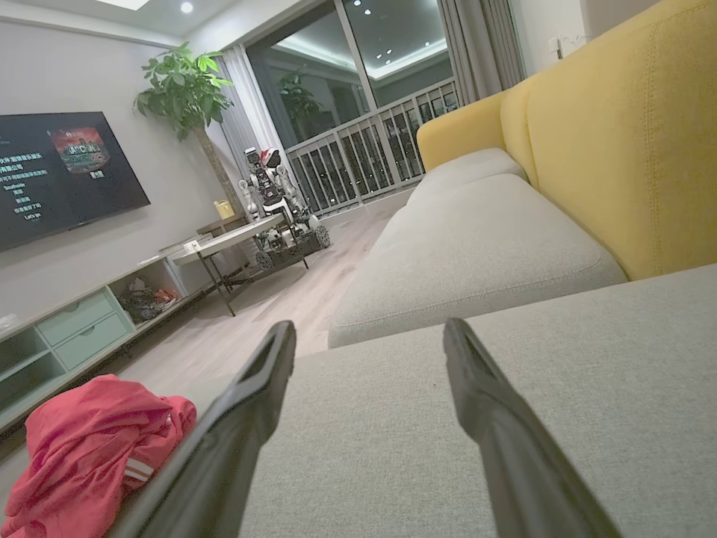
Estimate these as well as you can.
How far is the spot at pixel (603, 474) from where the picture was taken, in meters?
Roughly 0.225 m.
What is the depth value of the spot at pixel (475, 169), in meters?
Around 1.923 m.
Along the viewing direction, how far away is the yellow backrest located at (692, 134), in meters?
0.472 m or so.
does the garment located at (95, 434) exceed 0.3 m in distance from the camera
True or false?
True
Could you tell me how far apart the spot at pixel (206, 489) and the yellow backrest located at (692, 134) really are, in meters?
roughly 0.653 m
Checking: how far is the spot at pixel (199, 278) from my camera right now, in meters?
Estimated at 2.841 m.
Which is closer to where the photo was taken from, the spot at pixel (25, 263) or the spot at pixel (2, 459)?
The closer one is the spot at pixel (2, 459).
